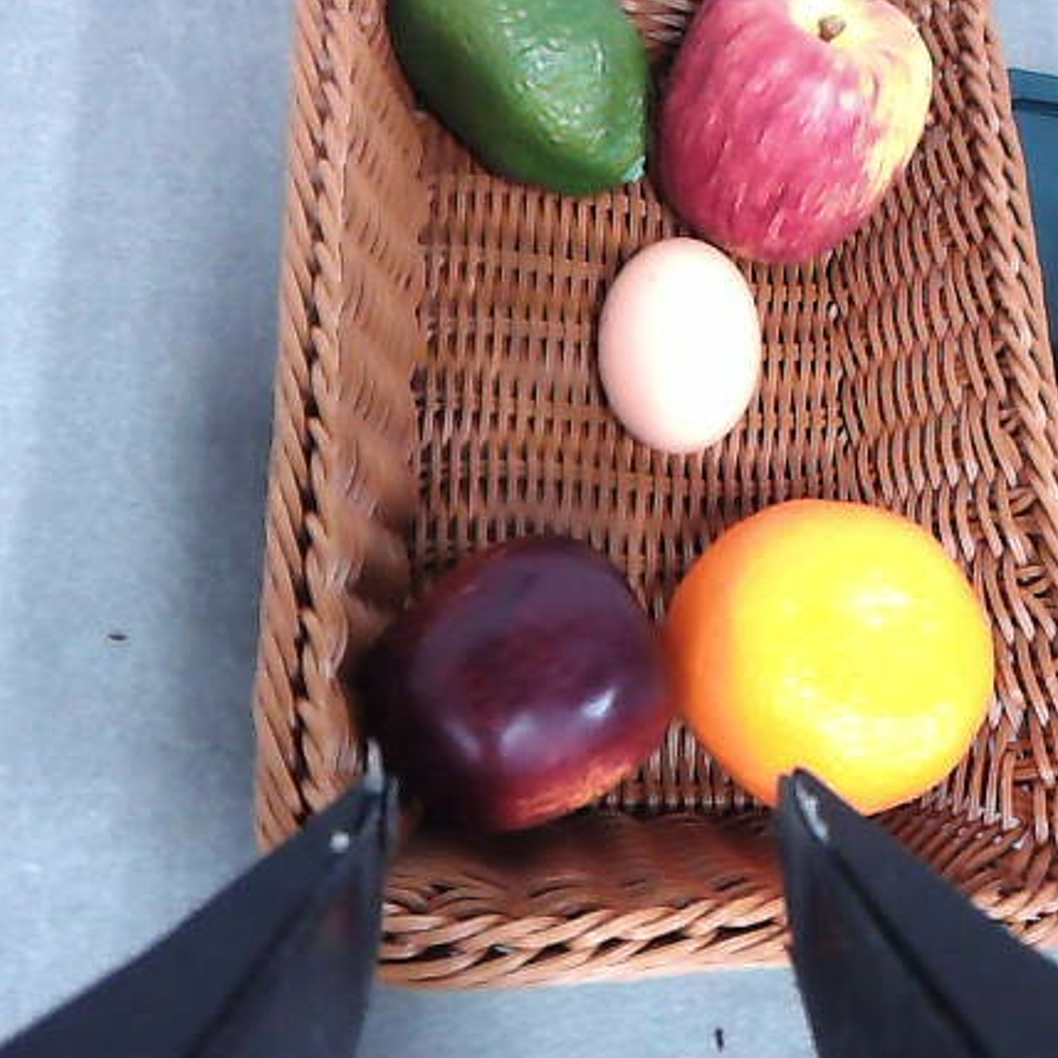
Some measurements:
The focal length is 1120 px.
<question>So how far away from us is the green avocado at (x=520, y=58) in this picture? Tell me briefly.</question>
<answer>It's 0.288 m away.</answer>
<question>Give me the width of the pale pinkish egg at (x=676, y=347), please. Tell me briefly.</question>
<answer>0.042 m wide.</answer>
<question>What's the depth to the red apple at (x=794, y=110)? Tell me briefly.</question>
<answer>0.284 m, roughly.</answer>
